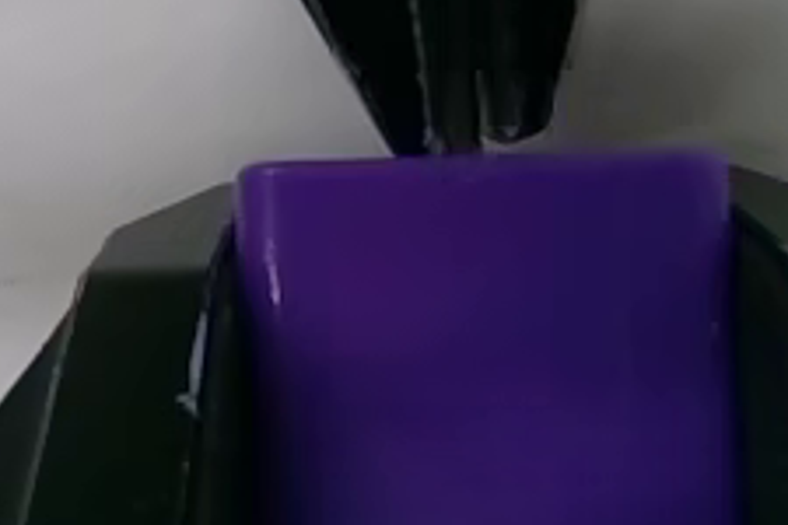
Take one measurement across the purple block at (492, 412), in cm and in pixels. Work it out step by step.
True size ≈ 2.6 cm
Endpoints: (257, 421), (733, 404)
Size in pixels = √((733 − 257)² + (421 − 404)²) = 476 px
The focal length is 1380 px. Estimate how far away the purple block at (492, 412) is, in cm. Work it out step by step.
Distance = focal length × true size ÷ size in pixels = 1380 × 2.6 ÷ 476 = 7.5 cm
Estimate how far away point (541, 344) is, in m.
0.076
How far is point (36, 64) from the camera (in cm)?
10.5
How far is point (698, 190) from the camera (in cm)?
7.7
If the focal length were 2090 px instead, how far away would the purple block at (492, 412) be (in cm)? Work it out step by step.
Distance = focal length × true size ÷ size in pixels = 2090 × 2.6 ÷ 476 = 11.4 cm
